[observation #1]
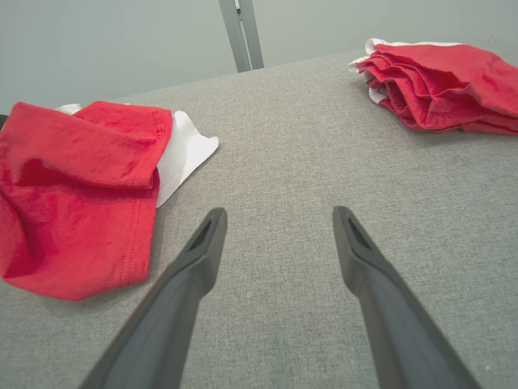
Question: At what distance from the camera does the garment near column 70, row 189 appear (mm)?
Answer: 230 mm

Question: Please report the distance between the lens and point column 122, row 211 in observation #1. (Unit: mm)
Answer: 218 mm

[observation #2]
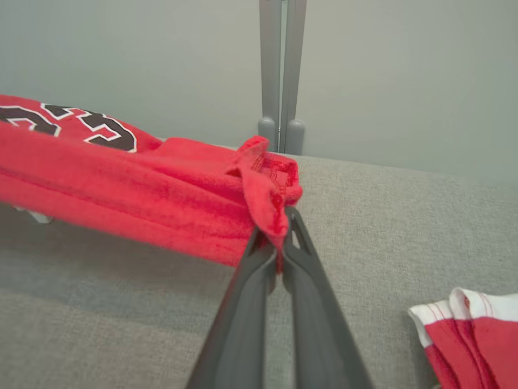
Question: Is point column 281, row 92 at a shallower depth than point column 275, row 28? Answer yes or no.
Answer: No

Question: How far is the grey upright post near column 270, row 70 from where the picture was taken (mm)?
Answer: 518 mm

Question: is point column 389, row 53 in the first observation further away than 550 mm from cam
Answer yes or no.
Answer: No

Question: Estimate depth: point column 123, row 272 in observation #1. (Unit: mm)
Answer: 189 mm

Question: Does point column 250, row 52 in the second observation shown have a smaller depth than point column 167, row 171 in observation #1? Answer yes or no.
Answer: No

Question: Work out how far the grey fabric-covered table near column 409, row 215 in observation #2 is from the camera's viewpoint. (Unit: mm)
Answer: 264 mm

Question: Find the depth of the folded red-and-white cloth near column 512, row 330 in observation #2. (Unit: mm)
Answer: 151 mm

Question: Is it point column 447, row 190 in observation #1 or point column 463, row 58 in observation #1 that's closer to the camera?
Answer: Point column 447, row 190 in observation #1

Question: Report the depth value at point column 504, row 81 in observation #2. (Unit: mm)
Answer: 435 mm

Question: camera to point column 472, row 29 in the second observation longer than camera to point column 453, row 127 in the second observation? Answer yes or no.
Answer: No

